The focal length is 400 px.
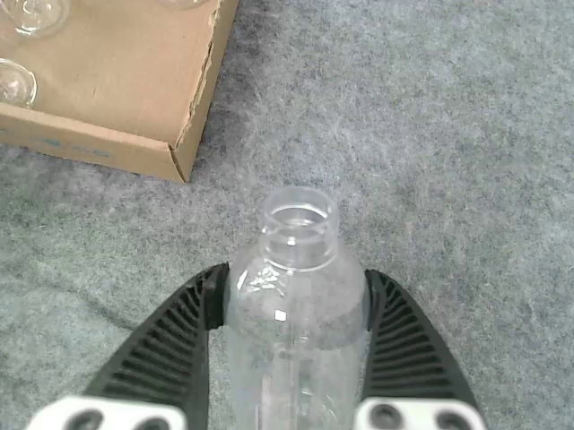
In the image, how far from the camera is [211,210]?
0.223 m

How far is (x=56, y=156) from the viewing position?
216mm

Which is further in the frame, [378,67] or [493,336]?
[378,67]

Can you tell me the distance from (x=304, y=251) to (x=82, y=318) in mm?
137

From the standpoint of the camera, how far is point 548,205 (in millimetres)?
246

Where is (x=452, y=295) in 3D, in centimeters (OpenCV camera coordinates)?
(8.7, 4.4, 22.4)

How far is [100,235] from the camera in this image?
8.41 inches

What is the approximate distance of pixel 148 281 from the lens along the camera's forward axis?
210 millimetres

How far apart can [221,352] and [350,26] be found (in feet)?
0.704

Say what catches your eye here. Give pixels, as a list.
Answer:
- clear plastic bottle (296, 313)

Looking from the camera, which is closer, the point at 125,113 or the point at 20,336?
the point at 20,336

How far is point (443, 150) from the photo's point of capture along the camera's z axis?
9.76 inches

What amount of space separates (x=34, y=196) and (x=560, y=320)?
0.295 meters

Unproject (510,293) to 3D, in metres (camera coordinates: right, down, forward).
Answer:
(0.121, 0.044, 0.228)

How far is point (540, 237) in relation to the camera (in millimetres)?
239

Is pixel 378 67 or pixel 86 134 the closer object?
pixel 86 134

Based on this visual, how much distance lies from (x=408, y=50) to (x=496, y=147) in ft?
0.276

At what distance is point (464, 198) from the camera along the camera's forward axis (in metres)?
0.241
